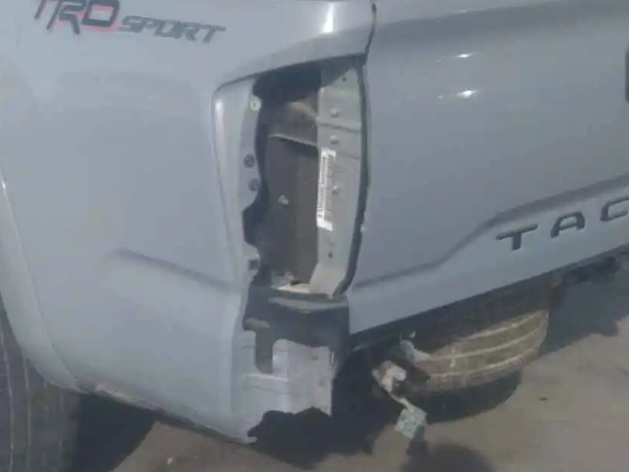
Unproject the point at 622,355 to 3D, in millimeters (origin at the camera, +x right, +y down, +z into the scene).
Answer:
(1139, 442, 5050)

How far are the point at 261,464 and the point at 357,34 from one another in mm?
1947

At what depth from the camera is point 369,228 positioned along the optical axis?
8.78ft

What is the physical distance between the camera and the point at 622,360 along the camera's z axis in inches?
197

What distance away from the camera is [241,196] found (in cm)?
260

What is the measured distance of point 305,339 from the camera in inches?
103

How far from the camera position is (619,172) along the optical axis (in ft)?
10.8

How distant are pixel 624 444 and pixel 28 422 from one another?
1.98m

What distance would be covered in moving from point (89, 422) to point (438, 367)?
140cm

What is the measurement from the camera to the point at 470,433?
435 cm

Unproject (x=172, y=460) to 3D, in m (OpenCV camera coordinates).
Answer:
(-0.45, 0.71, 4.10)

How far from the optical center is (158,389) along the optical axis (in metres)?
2.88

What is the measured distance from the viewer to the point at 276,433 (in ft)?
13.9

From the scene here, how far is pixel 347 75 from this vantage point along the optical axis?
2572 millimetres

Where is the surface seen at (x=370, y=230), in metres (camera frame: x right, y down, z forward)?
(0.11, -0.01, 2.68)
